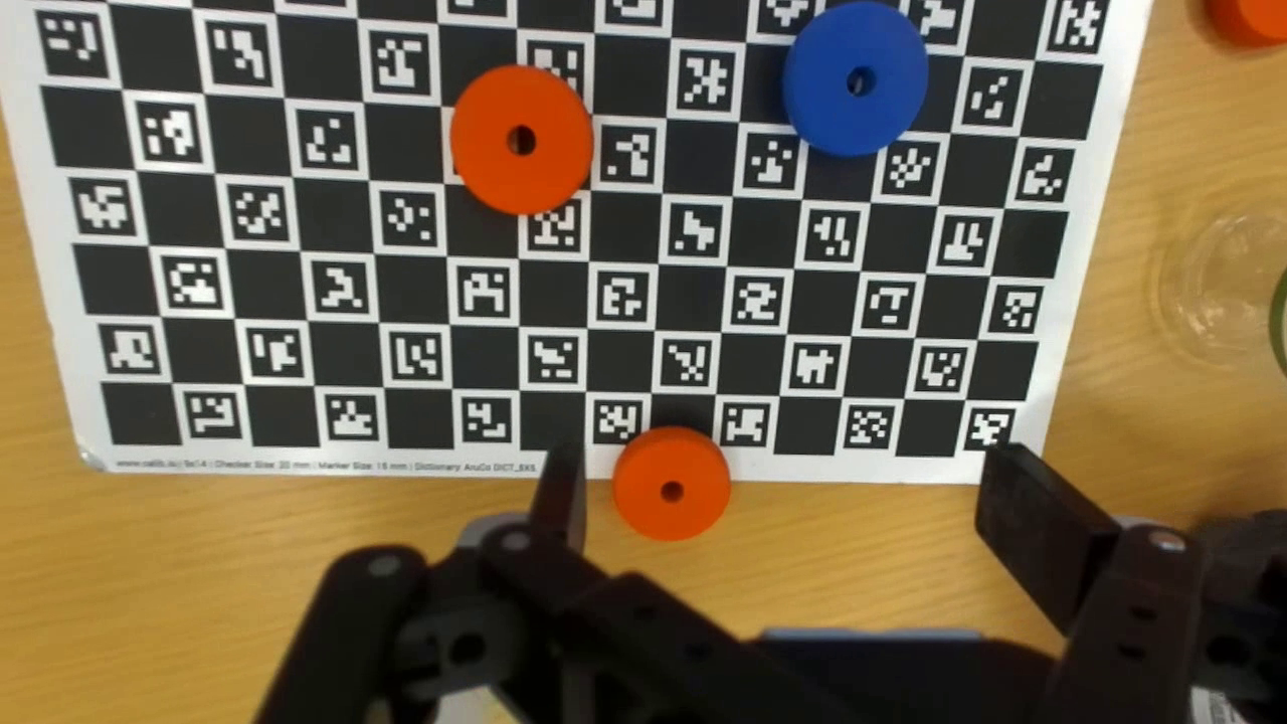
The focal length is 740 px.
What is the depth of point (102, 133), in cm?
19.1
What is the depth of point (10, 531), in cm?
23.3
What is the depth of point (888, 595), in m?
0.261
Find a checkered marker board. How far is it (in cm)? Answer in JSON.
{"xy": [854, 467], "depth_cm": 23.9}
